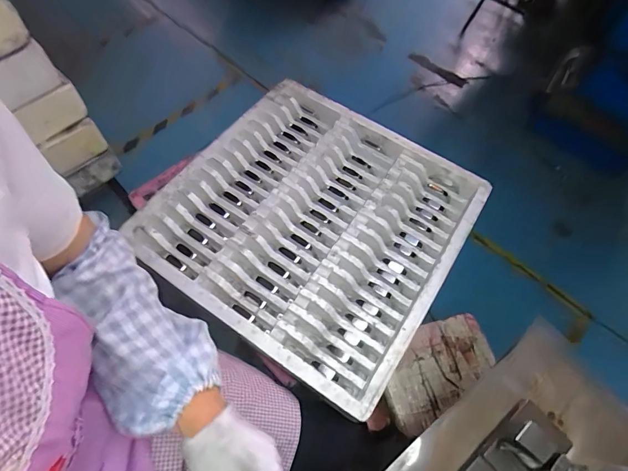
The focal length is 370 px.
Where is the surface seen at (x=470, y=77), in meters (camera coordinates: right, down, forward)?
(0.883, -0.893, 2.067)

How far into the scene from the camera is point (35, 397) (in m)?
0.25

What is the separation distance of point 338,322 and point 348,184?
0.994 feet

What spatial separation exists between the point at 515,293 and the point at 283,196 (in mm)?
1065

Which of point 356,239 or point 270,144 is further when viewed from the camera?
point 270,144

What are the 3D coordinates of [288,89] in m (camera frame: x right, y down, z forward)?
(-0.061, -0.348, 0.873)

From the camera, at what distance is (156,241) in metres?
0.69

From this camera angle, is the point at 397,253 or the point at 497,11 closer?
the point at 397,253

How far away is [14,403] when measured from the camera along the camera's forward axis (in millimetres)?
229

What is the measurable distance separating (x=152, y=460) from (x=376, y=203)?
1.823ft

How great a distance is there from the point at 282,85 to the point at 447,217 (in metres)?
0.49

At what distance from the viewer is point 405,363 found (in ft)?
2.82

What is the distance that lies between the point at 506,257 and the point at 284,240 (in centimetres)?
110.3

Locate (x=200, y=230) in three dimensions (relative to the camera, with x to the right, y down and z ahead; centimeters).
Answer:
(-22.4, -0.9, 72.4)

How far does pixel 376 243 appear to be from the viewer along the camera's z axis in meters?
0.72

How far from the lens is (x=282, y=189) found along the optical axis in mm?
749

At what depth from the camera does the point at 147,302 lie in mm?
400

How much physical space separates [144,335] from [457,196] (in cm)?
68.1

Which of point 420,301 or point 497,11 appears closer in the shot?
point 420,301

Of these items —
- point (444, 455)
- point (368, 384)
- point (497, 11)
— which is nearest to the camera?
point (444, 455)

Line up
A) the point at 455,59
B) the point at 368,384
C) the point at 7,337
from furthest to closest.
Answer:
the point at 455,59
the point at 368,384
the point at 7,337

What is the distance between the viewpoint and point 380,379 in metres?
0.58

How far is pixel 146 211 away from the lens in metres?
0.70
